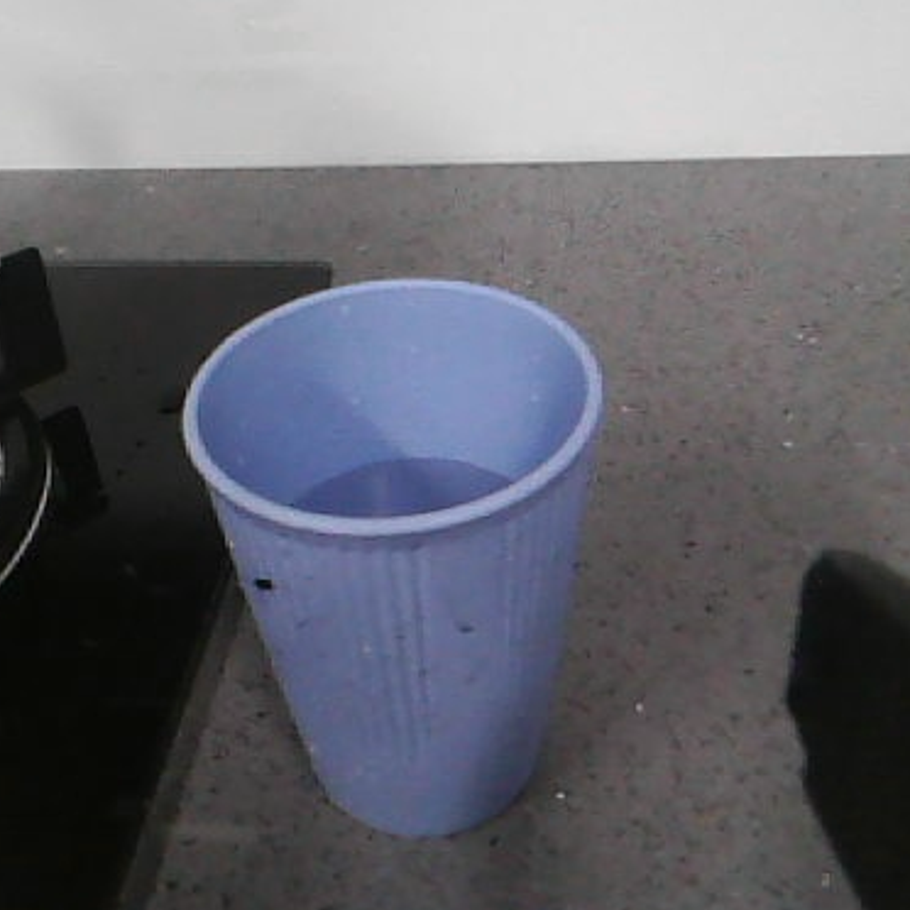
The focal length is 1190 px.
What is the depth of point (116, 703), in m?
0.30
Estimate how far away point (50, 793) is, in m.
0.28
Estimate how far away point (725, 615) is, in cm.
31.8
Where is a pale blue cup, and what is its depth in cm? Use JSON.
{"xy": [407, 541], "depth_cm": 20.5}
